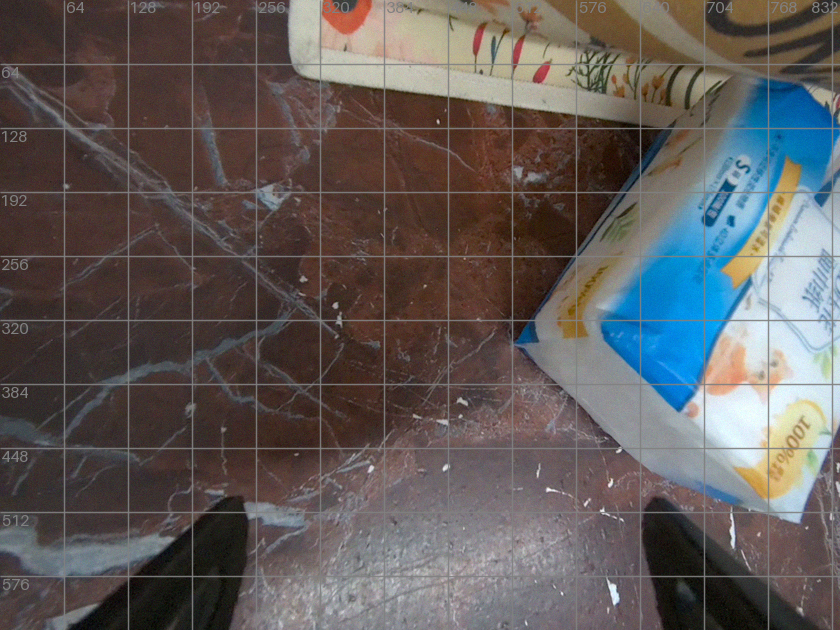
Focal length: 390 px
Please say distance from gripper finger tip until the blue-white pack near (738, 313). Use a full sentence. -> The distance separating the blue-white pack near (738, 313) from the fingertips is 4.0 in.
